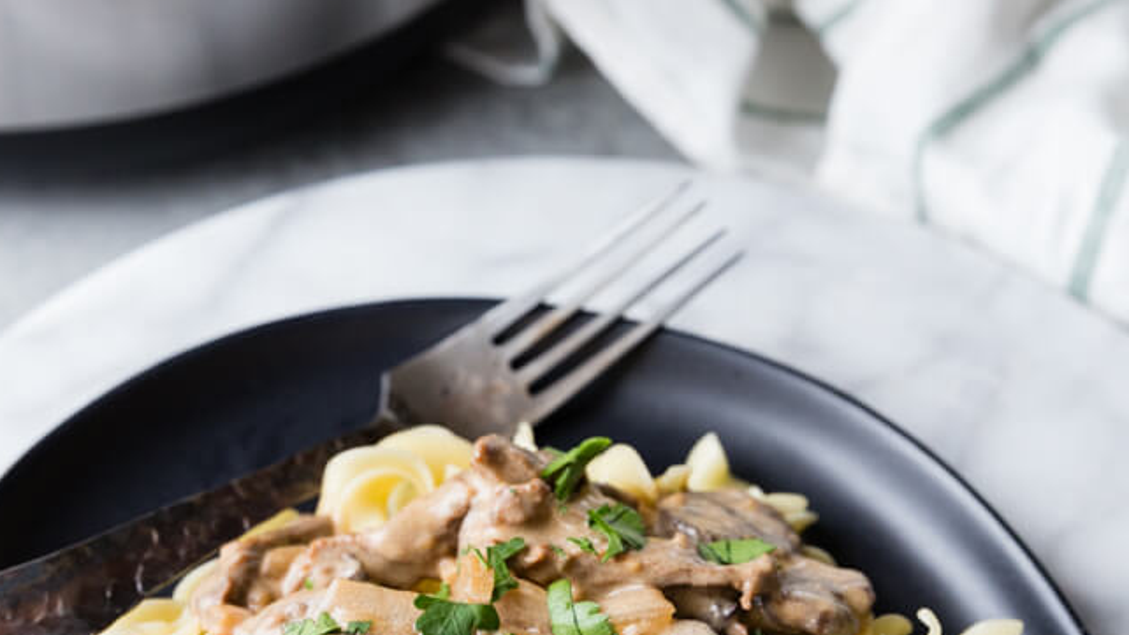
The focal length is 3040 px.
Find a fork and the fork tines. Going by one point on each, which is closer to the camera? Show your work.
Fork: at (83, 584), depth ≈ 49.4 cm
Fork tines: at (611, 296), depth ≈ 56.6 cm
Compare the depths: 49.4 < 56.6
Answer: fork
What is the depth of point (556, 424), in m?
0.54
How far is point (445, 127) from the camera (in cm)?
64.9
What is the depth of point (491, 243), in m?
0.58
